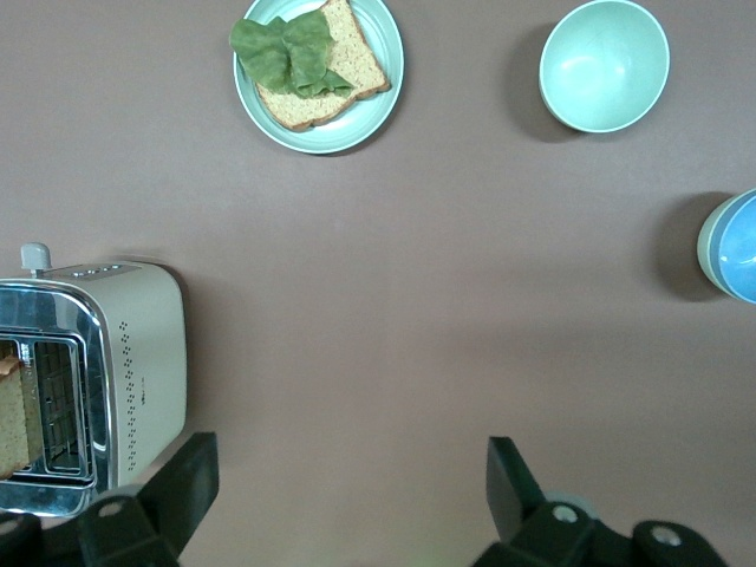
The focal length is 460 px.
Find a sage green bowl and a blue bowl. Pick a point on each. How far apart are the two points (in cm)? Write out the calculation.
Sage green bowl: at (705, 247), depth ≈ 52.1 cm
Blue bowl: at (738, 240), depth ≈ 53.7 cm
Offset in the image plane ≈ 5.2 cm
Depth offset = 53.7 − 52.1 = 1.6 cm
Distance = √(offset in the image plane² + depth offset²) = √(5.2² + 1.6²) = 5.4 cm
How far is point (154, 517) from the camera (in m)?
0.113
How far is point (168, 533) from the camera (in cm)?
11.8
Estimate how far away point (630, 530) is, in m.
0.625
